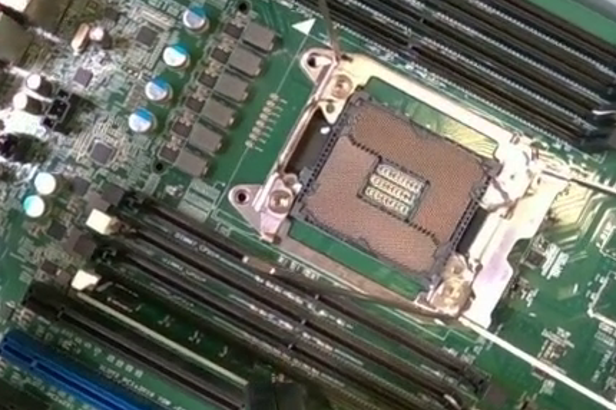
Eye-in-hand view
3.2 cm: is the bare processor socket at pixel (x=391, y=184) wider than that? yes
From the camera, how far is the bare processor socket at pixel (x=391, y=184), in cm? The estimated depth of the bare processor socket at pixel (x=391, y=184) from the camera is 20.6 cm.
